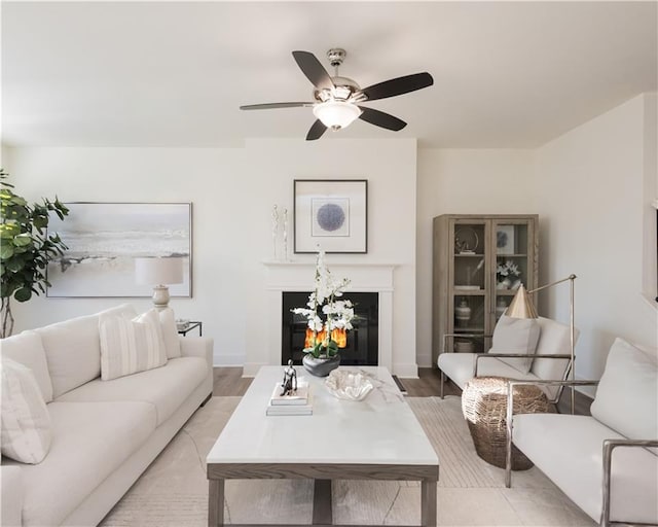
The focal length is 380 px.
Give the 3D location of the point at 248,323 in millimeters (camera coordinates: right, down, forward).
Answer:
(-867, 646, 4098)

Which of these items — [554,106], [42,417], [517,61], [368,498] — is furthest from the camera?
[554,106]

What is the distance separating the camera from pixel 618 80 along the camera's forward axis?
8.86 ft

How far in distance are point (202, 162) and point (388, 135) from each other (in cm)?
216

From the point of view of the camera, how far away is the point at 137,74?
2633mm

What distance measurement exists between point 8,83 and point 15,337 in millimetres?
1981

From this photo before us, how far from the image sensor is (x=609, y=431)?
1.83 m

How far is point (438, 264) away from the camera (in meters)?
4.19

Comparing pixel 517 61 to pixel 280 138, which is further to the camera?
pixel 280 138

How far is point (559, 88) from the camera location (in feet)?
9.23

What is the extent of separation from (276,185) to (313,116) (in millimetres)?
912

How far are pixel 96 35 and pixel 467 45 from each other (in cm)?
214

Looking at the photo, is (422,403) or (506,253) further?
(506,253)

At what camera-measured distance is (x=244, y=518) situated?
5.88ft

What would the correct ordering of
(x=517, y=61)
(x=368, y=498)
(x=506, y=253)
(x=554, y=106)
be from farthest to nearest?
(x=506, y=253) → (x=554, y=106) → (x=517, y=61) → (x=368, y=498)

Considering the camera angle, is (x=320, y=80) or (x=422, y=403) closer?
(x=320, y=80)

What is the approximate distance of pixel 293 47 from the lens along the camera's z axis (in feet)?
7.39

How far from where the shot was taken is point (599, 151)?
11.2 feet

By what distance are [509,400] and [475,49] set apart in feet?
6.65

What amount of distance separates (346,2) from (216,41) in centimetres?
82

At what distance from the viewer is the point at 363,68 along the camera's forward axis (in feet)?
8.22

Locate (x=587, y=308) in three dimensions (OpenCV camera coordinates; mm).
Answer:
(2394, 414, 3533)

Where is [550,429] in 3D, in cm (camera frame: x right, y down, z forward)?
(107, 80, 184)
